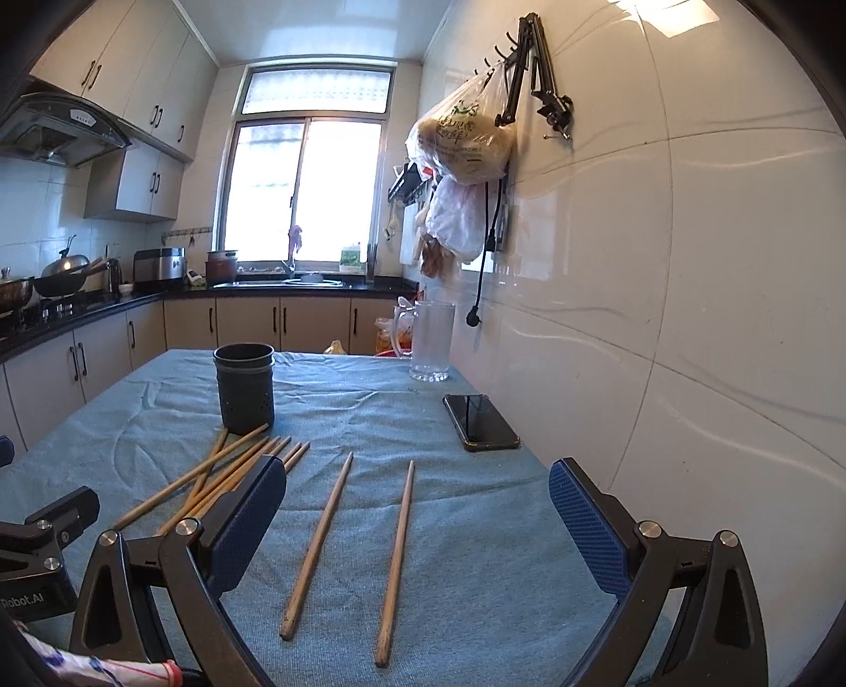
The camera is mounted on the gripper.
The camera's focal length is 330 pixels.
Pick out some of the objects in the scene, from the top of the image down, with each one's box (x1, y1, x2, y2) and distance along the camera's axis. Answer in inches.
1. white plastic bag: [406, 63, 515, 185], 24.0 in
2. white plastic bag: [426, 177, 486, 263], 32.8 in
3. silver toaster: [133, 247, 187, 286], 51.5 in
4. brown pot: [206, 259, 237, 286], 67.8 in
5. clear glass mug: [391, 301, 455, 382], 24.4 in
6. dark gray cup: [214, 343, 274, 435], 13.5 in
7. black smartphone: [443, 395, 520, 452], 17.8 in
8. wooden chopstick: [187, 437, 291, 519], 10.7 in
9. wooden chopstick: [280, 452, 353, 641], 5.9 in
10. wooden chopstick: [375, 461, 415, 668], 5.9 in

